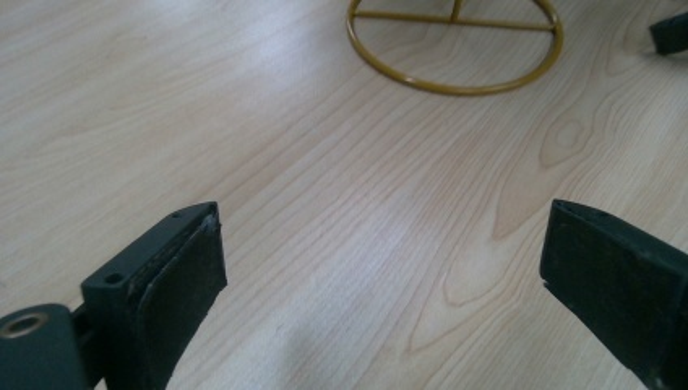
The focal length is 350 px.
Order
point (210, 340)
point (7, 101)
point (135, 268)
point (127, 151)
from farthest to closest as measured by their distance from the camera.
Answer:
point (7, 101) → point (127, 151) → point (210, 340) → point (135, 268)

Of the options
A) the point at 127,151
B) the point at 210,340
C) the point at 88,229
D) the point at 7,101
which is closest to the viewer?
the point at 210,340

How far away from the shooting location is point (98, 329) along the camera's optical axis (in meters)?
0.058

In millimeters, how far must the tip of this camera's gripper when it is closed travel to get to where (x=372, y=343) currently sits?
69

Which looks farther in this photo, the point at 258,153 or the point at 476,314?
the point at 258,153

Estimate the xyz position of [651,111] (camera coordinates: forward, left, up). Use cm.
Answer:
(21.6, -19.0, 5.2)

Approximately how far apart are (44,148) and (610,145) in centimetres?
34.0

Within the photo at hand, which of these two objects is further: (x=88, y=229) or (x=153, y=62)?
(x=153, y=62)

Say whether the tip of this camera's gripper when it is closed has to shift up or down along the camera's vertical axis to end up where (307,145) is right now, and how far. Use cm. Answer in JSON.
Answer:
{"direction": "up", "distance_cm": 3.7}

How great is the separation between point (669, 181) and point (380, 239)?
0.531 feet

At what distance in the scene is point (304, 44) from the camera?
257mm

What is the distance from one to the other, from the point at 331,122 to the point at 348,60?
5.8 centimetres

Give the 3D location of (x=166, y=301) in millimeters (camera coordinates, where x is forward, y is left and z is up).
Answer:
(67, 34, -20)

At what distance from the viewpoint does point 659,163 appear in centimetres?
19.6

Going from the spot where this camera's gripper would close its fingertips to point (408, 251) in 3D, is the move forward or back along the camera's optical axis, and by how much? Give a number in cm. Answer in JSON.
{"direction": "forward", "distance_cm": 6.0}

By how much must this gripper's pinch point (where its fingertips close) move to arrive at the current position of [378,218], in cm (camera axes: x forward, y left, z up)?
(7.0, -0.8, -0.5)

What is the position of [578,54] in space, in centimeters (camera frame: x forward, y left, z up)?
(24.3, -16.3, 9.8)

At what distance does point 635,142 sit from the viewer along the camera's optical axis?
20.4 centimetres

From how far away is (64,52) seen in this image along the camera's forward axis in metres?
0.262

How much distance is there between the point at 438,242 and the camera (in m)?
0.176

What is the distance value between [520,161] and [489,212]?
0.040m

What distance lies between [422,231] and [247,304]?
92 mm

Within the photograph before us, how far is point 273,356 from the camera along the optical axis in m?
0.152

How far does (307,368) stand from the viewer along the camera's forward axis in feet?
0.489

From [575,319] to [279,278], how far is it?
0.443 feet

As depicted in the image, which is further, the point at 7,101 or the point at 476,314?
the point at 7,101

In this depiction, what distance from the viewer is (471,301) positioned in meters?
0.161
